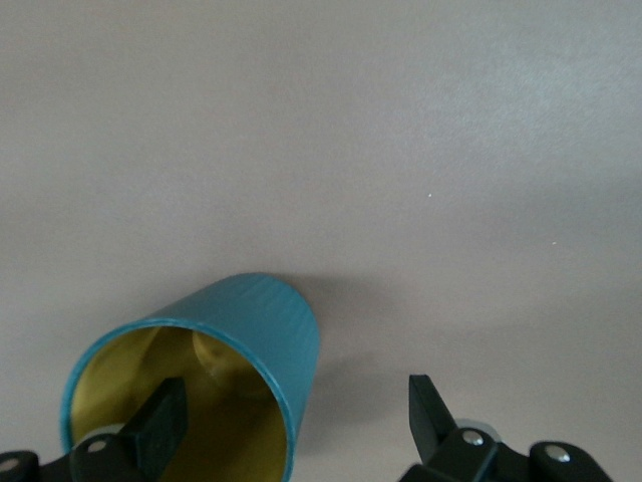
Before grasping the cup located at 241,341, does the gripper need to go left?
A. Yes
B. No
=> A
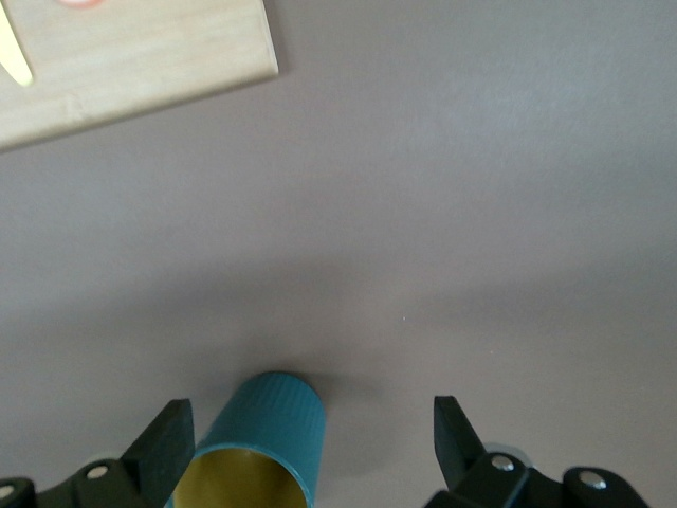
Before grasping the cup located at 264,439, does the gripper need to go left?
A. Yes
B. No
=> A
